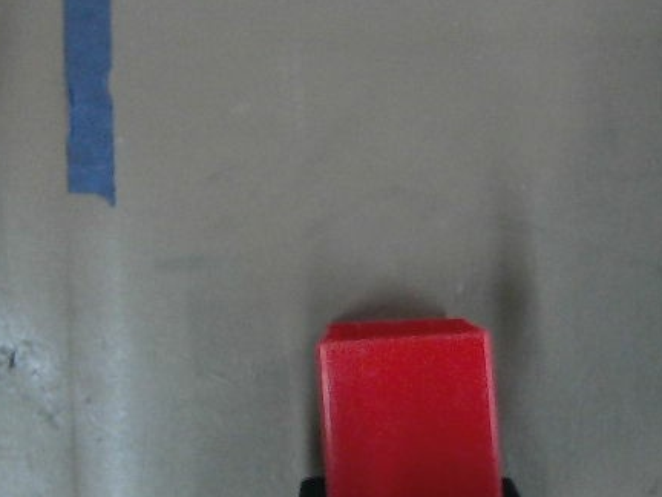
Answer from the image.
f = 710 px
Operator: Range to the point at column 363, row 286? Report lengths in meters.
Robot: 0.169m
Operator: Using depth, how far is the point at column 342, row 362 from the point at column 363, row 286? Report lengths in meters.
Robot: 0.038m
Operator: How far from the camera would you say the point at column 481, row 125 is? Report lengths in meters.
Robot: 0.169m
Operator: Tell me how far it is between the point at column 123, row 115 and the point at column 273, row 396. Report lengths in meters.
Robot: 0.075m
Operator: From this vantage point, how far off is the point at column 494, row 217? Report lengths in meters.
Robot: 0.169m
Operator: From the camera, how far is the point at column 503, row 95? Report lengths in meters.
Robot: 0.169m
